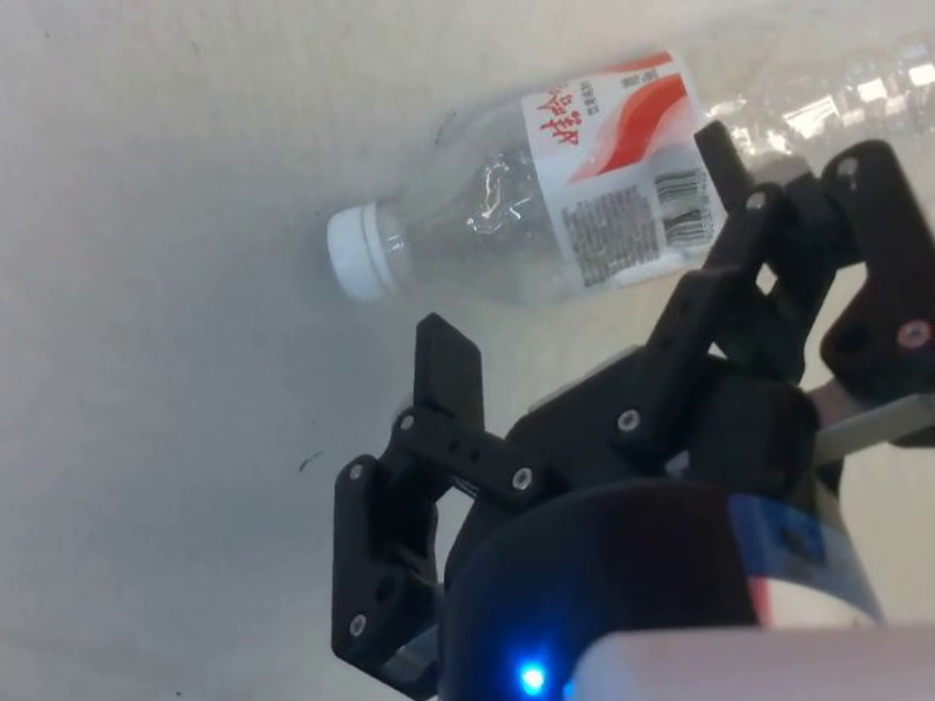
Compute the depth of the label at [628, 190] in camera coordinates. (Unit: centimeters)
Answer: It's roughly 25.2 cm from the lens.
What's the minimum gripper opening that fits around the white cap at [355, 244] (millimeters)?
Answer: Somewhere near 18 mm.
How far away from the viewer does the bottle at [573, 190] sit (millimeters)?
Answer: Looks like 253 mm.
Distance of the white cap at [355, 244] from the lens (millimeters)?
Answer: Depth: 284 mm.
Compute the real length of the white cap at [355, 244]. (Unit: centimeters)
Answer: Roughly 3.1 cm at its longest.
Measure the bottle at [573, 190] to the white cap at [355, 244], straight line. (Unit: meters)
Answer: Roughly 0.074 m in a straight line.
